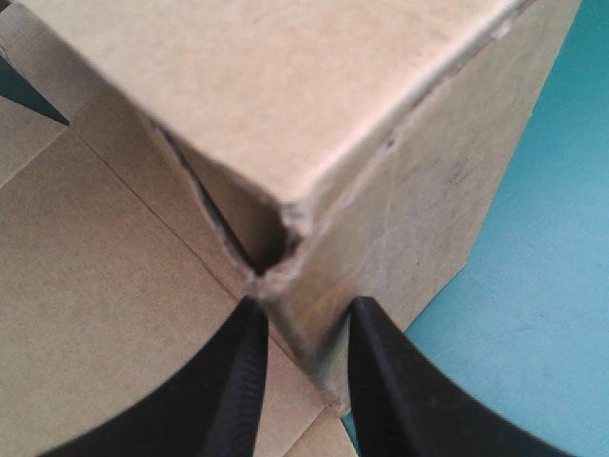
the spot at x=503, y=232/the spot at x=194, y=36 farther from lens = The spot at x=503, y=232
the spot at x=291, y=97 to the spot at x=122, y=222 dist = 10 inches
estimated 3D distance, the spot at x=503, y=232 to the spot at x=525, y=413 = 4 inches
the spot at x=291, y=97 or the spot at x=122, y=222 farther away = The spot at x=122, y=222
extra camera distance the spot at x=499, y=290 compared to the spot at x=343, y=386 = 3 inches
